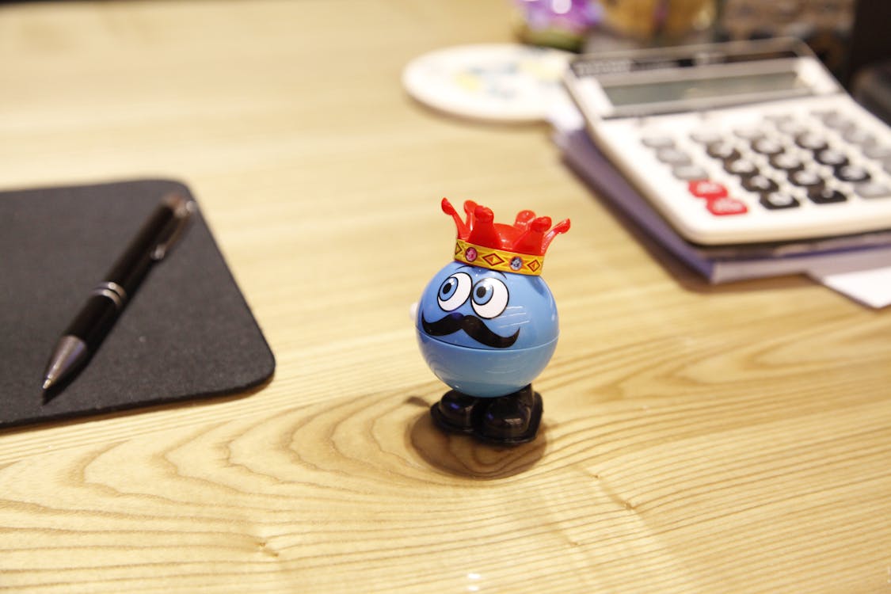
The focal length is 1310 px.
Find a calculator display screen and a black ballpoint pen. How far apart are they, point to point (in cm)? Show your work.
Calculator display screen: pixel (703, 88), depth ≈ 67.4 cm
Black ballpoint pen: pixel (116, 292), depth ≈ 53.0 cm
Gap in the image plane ≈ 28.6 cm
Depth gap = 67.4 - 53.0 = 14.4 cm
Straight-line distance = √(gap in the image plane² + depth gap²) = √(28.6² + 14.4²) = 32.0 cm
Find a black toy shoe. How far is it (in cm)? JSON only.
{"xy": [511, 419], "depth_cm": 46.3}
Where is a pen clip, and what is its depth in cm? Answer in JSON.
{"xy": [173, 223], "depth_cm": 59.2}
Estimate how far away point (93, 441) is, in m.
0.469
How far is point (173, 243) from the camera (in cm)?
58.4
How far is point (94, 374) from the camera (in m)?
0.494
